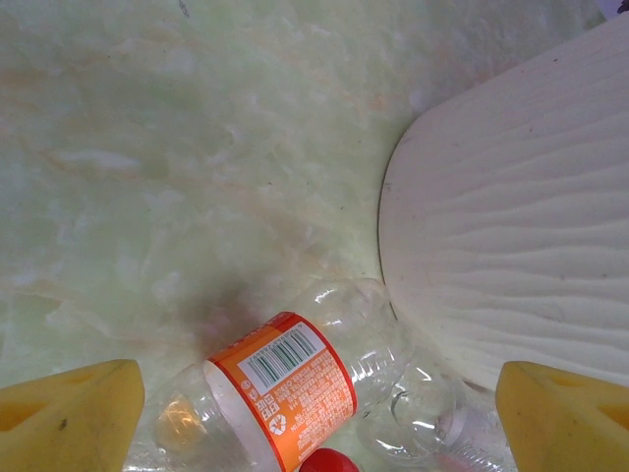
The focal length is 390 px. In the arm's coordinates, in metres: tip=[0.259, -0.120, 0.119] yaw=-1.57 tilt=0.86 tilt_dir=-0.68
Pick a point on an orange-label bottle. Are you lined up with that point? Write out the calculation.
Orange-label bottle: at (289, 376)
Where the gripper would land if it went straight down: (185, 319)
Gap right in the image ≈ 0.024 m
Gap up in the image ≈ -0.018 m
Image right, in the arm's axes = (cos(yaw), sin(yaw)) = (cos(-1.57), sin(-1.57)) = (0.001, -1.000)
Image up, in the arm's axes = (-sin(yaw), cos(yaw)) = (1.000, 0.001)
Move = gap right · image right + gap up · image up = 0.024 · (0.001, -1.000) + (-0.018) · (1.000, 0.001) = (-0.018, -0.024) m
New position = tip + move = (0.259, -0.120) + (-0.018, -0.024) = (0.241, -0.144) m
Distance to move = √((-0.018)² + (-0.024)²) = 0.030 m
Lined up (within 0.02 m)? 0.030 ≥ 0.02, so no
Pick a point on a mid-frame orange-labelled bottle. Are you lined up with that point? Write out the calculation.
Mid-frame orange-labelled bottle: at (254, 408)
Where the gripper would land if it went straight down: (185, 319)
Gap right in the image ≈ 0.010 m
Gap up in the image ≈ -0.027 m
Image right, in the arm's axes = (cos(yaw), sin(yaw)) = (cos(-1.57), sin(-1.57)) = (0.001, -1.000)
Image up, in the arm's axes = (-sin(yaw), cos(yaw)) = (1.000, 0.001)
Move = gap right · image right + gap up · image up = 0.010 · (0.001, -1.000) + (-0.027) · (1.000, 0.001) = (-0.027, -0.010) m
New position = tip + move = (0.259, -0.120) + (-0.027, -0.010) = (0.232, -0.130) m
Distance to move = √((-0.027)² + (-0.010)²) = 0.029 m
Lined up (within 0.02 m)? 0.029 ≥ 0.02, so no
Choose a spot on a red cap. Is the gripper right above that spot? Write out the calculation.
Red cap: at (324, 454)
Where the gripper would land if it went straight down: (185, 319)
Gap right in the image ≈ 0.062 m
Gap up in the image ≈ -0.064 m
Image right, in the arm's axes = (cos(yaw), sin(yaw)) = (cos(-1.57), sin(-1.57)) = (0.001, -1.000)
Image up, in the arm's axes = (-sin(yaw), cos(yaw)) = (1.000, 0.001)
Move = gap right · image right + gap up · image up = 0.062 · (0.001, -1.000) + (-0.064) · (1.000, 0.001) = (-0.064, -0.062) m
New position = tip + move = (0.259, -0.120) + (-0.064, -0.062) = (0.195, -0.182) m
Distance to move = √((-0.064)² + (-0.062)²) = 0.089 m
Lined up (within 0.02 m)? 0.089 ≥ 0.02, so no
